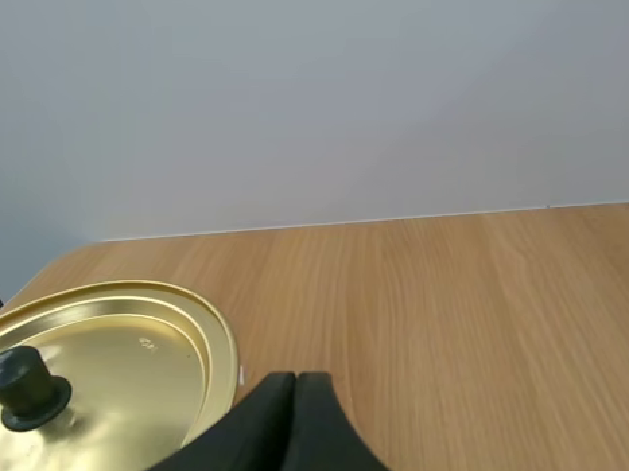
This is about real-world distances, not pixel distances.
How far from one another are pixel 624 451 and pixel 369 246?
260 mm

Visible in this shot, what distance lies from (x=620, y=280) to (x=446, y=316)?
0.131 m

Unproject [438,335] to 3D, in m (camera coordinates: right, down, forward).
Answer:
(0.082, 0.067, 0.340)

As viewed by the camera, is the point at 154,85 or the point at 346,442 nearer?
the point at 346,442

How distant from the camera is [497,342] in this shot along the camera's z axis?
324 millimetres

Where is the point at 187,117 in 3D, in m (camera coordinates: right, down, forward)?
(-0.111, -0.104, 0.480)

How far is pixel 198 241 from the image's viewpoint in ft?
1.710

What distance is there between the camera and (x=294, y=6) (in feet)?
1.381

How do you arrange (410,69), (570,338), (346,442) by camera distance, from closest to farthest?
1. (346,442)
2. (570,338)
3. (410,69)

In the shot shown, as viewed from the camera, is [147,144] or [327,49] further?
[147,144]

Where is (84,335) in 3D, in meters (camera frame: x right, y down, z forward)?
(-0.126, 0.055, 0.294)

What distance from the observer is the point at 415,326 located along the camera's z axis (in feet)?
1.158

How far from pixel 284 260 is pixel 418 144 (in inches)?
6.13

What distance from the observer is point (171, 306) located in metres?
0.279

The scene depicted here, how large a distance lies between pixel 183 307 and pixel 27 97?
0.326 meters

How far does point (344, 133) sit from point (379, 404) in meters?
0.255

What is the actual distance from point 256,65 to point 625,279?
0.335 m

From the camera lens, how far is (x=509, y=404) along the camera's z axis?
27.9cm

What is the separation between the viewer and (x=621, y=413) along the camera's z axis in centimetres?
25.9

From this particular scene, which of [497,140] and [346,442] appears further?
[497,140]

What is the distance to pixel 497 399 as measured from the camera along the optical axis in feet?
0.929

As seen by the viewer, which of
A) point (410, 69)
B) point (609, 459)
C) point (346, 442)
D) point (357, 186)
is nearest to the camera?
point (346, 442)

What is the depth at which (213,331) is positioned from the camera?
0.254 m
